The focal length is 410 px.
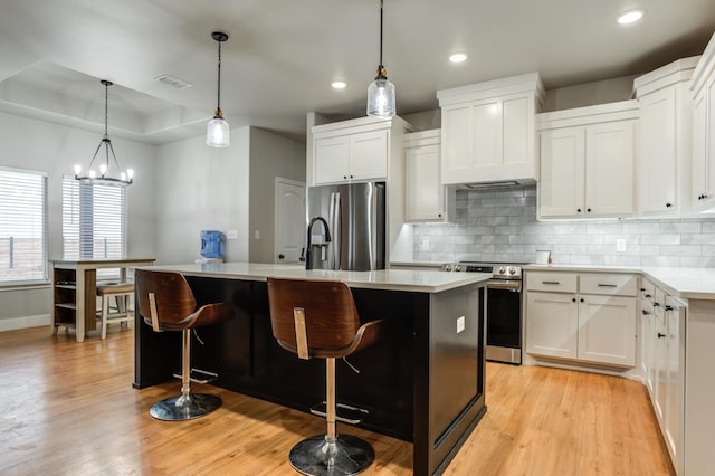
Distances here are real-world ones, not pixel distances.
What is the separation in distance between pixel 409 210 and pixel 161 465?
335 cm

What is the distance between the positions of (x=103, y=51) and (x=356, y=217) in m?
2.63

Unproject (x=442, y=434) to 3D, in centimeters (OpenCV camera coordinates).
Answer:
(43, 99, 205)

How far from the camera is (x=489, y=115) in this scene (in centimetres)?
393

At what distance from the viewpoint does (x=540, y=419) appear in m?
2.55

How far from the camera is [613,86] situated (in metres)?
3.83

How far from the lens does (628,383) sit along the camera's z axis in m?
3.22

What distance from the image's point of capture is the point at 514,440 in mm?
2273

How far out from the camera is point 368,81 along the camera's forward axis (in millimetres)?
3967

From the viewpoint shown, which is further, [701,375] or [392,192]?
[392,192]

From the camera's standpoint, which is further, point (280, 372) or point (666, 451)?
point (280, 372)

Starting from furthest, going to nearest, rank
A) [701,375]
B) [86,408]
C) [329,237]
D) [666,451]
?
[329,237] > [86,408] > [666,451] > [701,375]

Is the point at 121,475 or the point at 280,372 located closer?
the point at 121,475

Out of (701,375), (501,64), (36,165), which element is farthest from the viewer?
(36,165)

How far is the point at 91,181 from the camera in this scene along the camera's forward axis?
187 inches

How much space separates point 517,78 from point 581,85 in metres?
0.74

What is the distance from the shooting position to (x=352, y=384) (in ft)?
8.05

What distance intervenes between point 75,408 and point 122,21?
2672 mm

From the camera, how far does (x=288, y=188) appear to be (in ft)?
20.0

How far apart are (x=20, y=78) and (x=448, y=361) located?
559cm

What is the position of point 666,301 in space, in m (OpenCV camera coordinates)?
(1.64, 0.33, 2.15)

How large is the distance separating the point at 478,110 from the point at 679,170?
1718 millimetres

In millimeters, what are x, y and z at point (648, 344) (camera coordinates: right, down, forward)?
(2016, 739, 2816)
